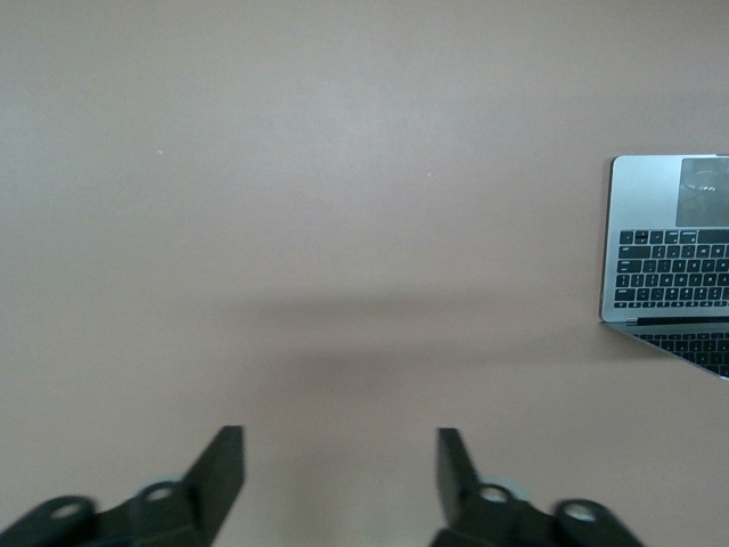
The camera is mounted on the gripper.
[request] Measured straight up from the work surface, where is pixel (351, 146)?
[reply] 0.0 cm.
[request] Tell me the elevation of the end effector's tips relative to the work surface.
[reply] 40.3 cm.
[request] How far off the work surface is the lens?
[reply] 55.4 cm.
